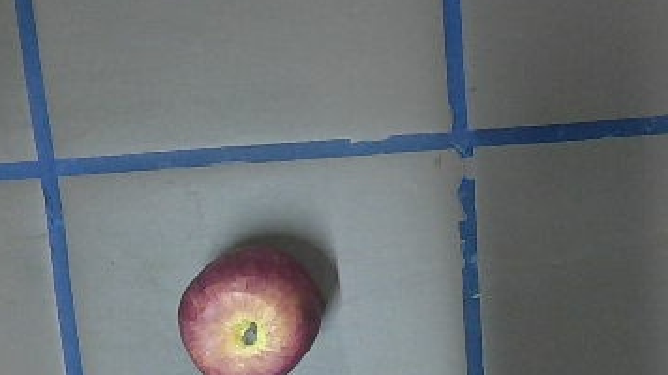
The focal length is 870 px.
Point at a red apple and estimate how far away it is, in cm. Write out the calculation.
Pixel: (252, 304)
Edges: (197, 368), (301, 265)
Size in pixels = √((301 − 197)² + (368 − 265)²) = 146 px
Physical size ≈ 7.7 cm
Depth = focal length × physical size / size in pixels = 870 × 7.7 / 146 = 45.9 cm
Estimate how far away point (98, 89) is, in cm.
49.5
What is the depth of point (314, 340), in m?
0.476
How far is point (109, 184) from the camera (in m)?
0.504
